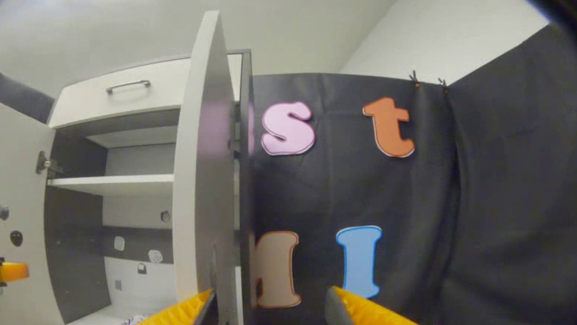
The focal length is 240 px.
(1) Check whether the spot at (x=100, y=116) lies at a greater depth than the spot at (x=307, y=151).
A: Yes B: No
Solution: B
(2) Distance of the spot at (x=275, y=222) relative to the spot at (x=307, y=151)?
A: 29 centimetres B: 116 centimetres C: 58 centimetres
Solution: A
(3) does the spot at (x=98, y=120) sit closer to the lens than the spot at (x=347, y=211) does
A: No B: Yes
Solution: B
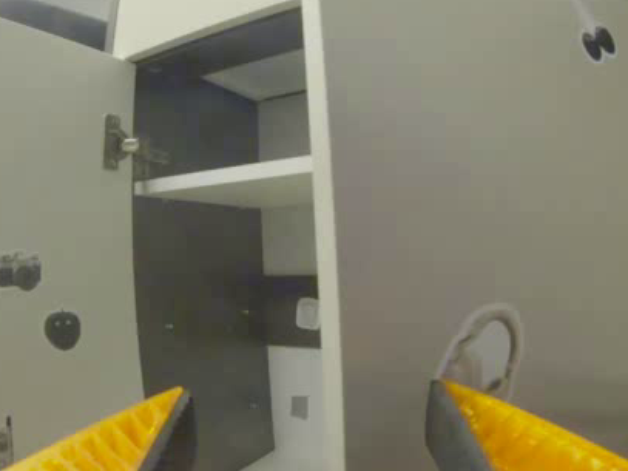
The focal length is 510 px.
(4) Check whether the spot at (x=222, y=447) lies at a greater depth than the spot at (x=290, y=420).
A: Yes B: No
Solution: B
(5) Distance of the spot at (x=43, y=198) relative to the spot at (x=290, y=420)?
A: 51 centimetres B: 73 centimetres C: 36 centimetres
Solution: A
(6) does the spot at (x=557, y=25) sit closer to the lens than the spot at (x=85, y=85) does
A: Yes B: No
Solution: A
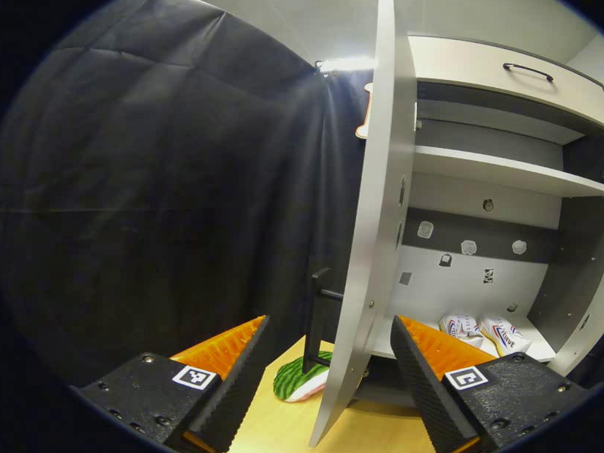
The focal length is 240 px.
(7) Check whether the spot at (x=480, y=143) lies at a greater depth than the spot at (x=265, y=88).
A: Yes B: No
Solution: B
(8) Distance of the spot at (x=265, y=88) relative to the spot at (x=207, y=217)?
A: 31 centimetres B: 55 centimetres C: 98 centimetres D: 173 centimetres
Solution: B
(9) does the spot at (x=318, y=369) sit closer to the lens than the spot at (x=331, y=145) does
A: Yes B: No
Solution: A
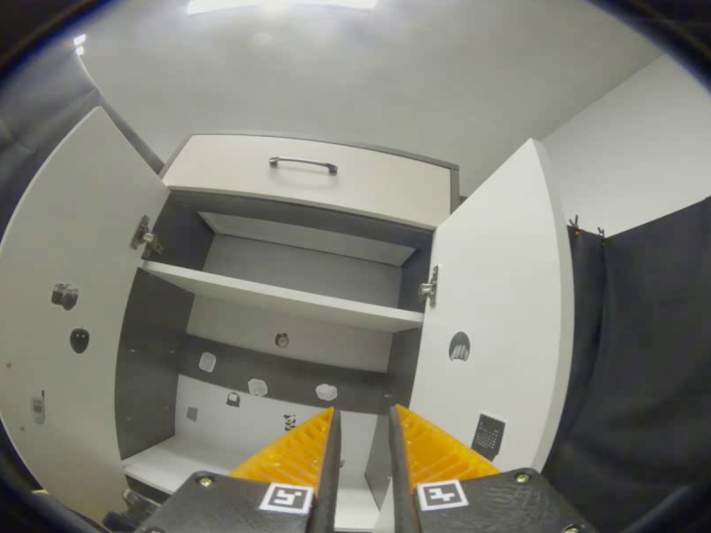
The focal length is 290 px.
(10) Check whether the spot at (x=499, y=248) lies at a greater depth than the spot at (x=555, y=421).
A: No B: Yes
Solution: B
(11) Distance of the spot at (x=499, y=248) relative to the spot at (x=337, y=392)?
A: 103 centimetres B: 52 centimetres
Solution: B
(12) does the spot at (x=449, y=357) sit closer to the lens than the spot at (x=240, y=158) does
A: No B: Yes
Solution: B
